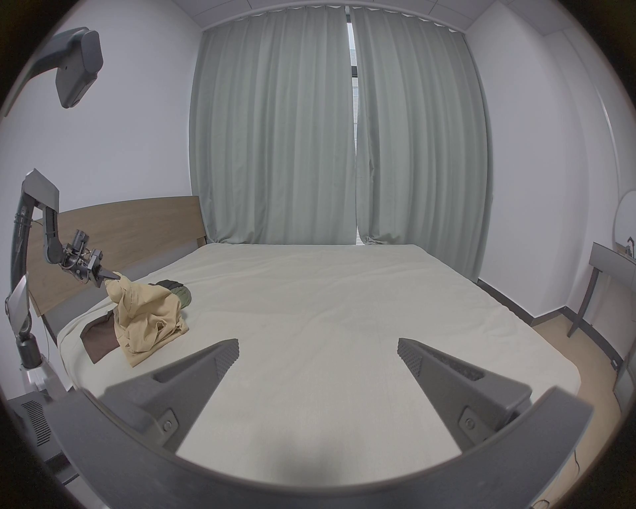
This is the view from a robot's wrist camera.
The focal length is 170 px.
1. Compute the depth difference, point x=356, y=106 minus point x=253, y=290.
385 mm
2. Compute the depth difference, point x=329, y=143 minus point x=161, y=292.
752 mm
3. Compute the depth difference, point x=209, y=211 minus point x=250, y=286.
693 mm
4. How far back from the lens is point x=273, y=319?
540 mm
5. Estimate the distance that separates point x=329, y=143 and point x=209, y=211.
1235 mm
